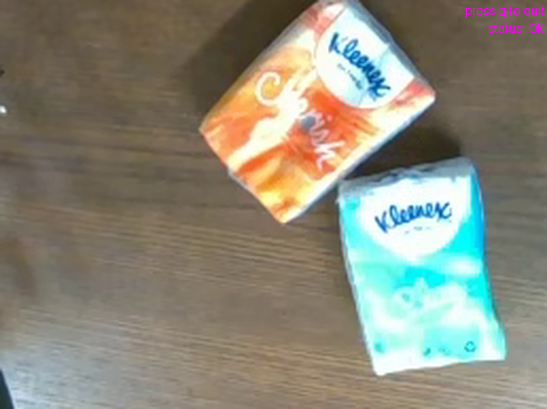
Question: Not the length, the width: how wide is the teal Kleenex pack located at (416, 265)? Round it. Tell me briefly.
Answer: Probably around 5 cm.

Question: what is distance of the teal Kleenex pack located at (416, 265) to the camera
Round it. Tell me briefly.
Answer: The camera is 25 cm from the teal Kleenex pack located at (416, 265).

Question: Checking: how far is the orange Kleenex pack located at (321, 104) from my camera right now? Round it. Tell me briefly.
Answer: That's 25 cm.

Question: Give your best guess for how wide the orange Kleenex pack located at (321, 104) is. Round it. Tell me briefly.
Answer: Roughly 5 cm.

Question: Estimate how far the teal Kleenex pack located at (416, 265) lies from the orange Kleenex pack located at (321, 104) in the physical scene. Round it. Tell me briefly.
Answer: Close to 7 cm.

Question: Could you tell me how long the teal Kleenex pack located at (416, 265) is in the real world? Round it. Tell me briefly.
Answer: I'd guess 8 cm.

